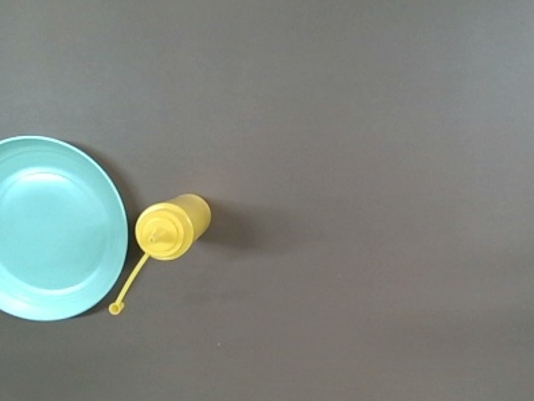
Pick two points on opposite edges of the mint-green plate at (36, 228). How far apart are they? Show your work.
Physical span ≈ 19.7 cm
Opposite edges: (36, 137), (36, 319)
Apparent span = 319 − 137 = 182 px
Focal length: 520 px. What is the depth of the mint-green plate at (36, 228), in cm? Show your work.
Distance = focal length × physical span ÷ apparent span = 520 × 19.7 ÷ 182 = 56.3 cm
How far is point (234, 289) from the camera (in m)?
0.578
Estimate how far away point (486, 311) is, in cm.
57.0
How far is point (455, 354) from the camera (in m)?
0.580
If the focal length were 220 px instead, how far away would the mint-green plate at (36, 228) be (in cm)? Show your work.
Distance = focal length × physical span ÷ apparent span = 220 × 19.7 ÷ 182 = 23.8 cm
